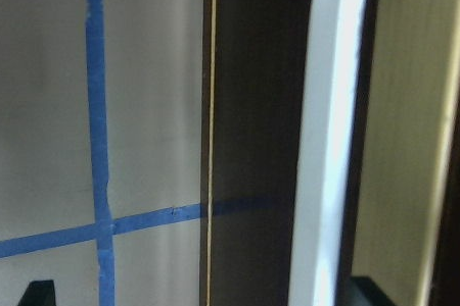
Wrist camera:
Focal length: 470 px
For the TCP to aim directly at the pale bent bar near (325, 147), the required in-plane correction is 0.03 m right and 0.05 m up.
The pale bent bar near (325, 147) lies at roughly 0.13 m from the camera.
